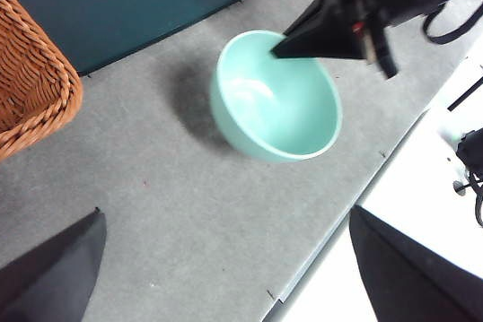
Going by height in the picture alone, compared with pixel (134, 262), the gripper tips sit higher.
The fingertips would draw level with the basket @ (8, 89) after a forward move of 20 centimeters.
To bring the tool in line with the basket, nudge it left.
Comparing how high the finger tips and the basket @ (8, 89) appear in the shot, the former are lower.
